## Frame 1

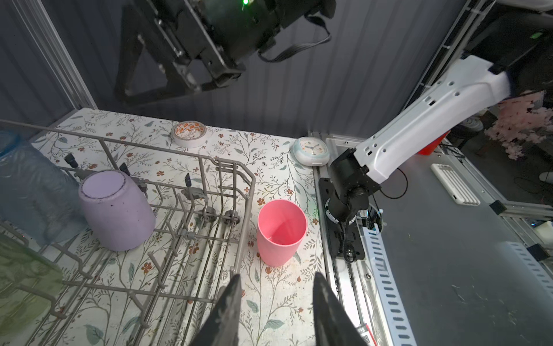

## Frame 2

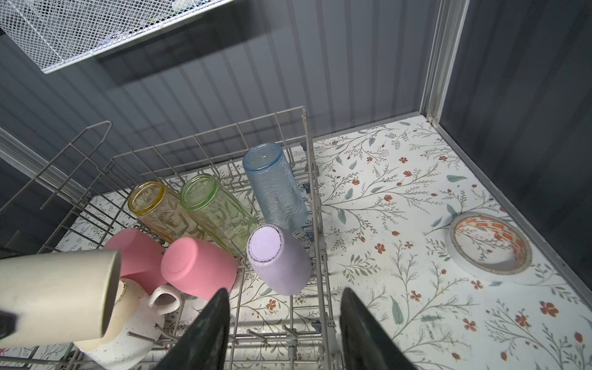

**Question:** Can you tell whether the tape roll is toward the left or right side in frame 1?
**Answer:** left

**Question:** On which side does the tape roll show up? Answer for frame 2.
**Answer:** right

